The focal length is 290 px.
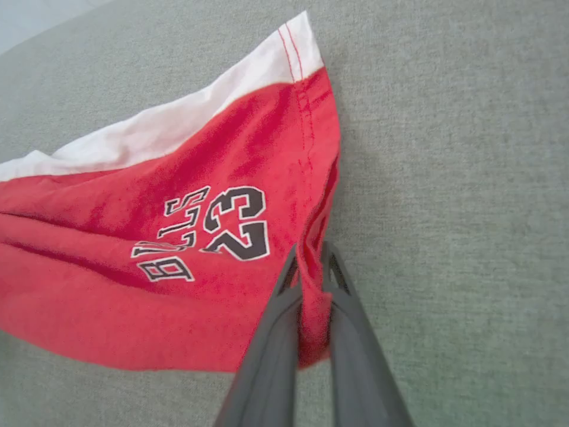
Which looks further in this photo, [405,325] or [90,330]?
[90,330]

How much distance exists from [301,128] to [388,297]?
0.087m

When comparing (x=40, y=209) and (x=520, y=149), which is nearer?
(x=520, y=149)

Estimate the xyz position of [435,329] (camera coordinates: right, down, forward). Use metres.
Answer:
(0.052, 0.039, 0.092)

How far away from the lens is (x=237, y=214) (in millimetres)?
137

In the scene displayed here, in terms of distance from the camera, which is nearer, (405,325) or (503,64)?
(405,325)

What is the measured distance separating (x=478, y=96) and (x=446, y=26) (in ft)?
0.172

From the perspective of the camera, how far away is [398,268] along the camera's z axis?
105 mm

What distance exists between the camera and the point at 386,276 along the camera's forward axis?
105 millimetres

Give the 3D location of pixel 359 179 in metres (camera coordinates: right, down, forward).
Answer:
(0.033, -0.015, 0.126)

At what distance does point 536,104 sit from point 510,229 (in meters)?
0.057

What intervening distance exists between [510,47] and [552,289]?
112mm

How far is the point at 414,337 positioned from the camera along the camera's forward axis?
3.70 inches

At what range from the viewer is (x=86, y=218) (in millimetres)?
168

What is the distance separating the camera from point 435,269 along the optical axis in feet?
0.325

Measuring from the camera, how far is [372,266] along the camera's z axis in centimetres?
10.8

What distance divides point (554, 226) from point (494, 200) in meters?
0.021

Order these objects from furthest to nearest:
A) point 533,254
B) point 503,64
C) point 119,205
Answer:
1. point 119,205
2. point 503,64
3. point 533,254

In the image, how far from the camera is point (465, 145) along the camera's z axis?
0.114 meters

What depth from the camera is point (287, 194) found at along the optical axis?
132mm

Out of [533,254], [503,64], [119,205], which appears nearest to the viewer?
[533,254]

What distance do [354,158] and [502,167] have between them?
0.194 feet

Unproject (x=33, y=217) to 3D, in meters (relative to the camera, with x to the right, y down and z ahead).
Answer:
(-0.151, 0.003, 0.190)
